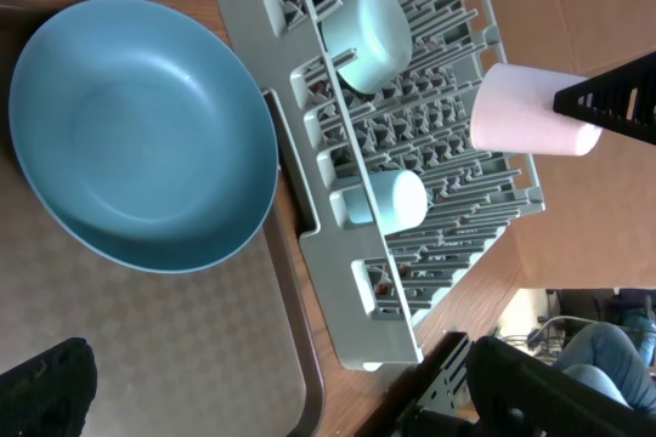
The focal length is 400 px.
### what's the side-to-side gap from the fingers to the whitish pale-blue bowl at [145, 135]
left: 0.109 metres

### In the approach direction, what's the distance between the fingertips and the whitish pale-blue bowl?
0.249 metres

